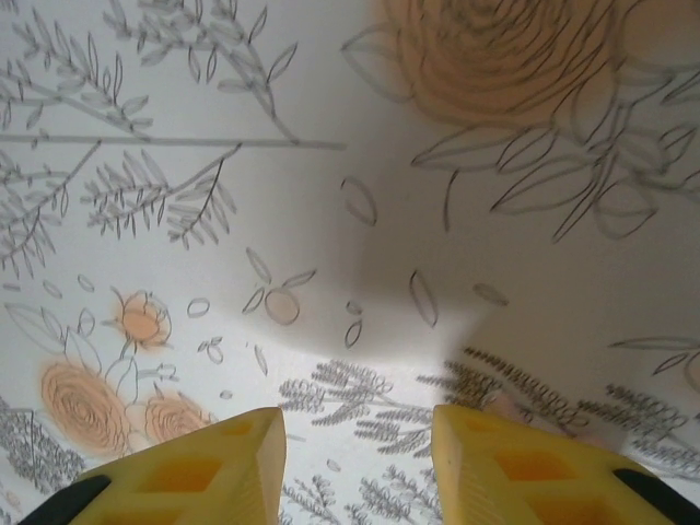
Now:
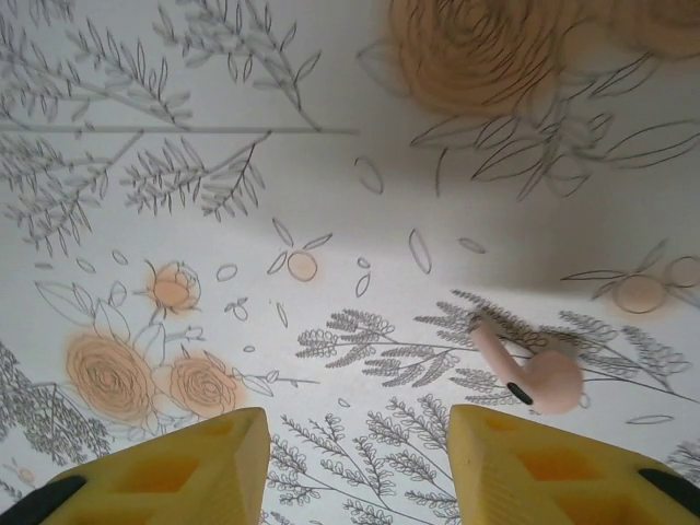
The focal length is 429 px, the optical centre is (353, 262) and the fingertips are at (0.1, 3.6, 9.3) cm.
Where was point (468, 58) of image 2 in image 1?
[489, 48]
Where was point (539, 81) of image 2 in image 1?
[589, 79]
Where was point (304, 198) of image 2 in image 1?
[282, 226]
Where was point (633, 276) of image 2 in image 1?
out of view
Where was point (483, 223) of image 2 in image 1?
[507, 267]
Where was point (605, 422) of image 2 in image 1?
out of view
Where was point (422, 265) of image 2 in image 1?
[426, 315]
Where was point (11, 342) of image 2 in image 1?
out of view
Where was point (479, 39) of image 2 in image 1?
[505, 22]
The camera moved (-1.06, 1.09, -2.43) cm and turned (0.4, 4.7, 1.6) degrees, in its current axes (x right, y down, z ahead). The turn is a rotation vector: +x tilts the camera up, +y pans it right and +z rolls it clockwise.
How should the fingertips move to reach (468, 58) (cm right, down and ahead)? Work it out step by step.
Match in image 1: (489, 48)
Lens distortion: small
Corrected for the turn = (489, 48) rotated by (-0.4, -4.7, -1.6) degrees = (445, 53)
Disparity in x = 445 - 468 = -23 px
Pixels from centre = 445 - 353 = 92 px
Depth = (focal length * move right - pixels from centre * move ahead) / disparity = (429 * (-1.06) - 92 * (-2.43)) / (-23) = (-454.74 - (-223.56)) / (-23) = -231.18 / (-23) = 10.1 cm
Right of the camera = (x - centre x) * depth / focal length = (468 - 353) * 10.1 / 429 = 2.7 cm
Down from the camera = (y - centre y) * depth / focal length = (58 - 262) * 10.1 / 429 = -4.8 cm
Offset = (right, down, depth) - fingertips = (2.7, -4.8, 10.1) - (0.1, 3.6, 9.3) = (2.6, -8.4, 0.8) cm
If I closed now, would that point be between the fingertips? no
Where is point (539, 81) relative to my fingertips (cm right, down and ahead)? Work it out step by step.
Match in image 1: (589, 79)
Lens distortion: small
Corrected for the turn = (589, 79) rotated by (-0.4, -4.7, -1.6) degrees = (540, 84)
Disparity in y = 84 - 81 = 3 px, too small to triangulate
Depth by eye: about 9.6 cm
Right of the camera = (x - centre x) * depth / focal length = (539 - 353) * 9.6 / 429 = 4.2 cm
Down from the camera = (y - centre y) * depth / focal length = (81 - 262) * 9.6 / 429 = -4.1 cm
Offset = (right, down, depth) - fingertips = (4.2, -4.1, 9.6) - (0.1, 3.6, 9.3) = (4.1, -7.7, 0.3) cm
If I closed now, would that point be between the fingertips? no
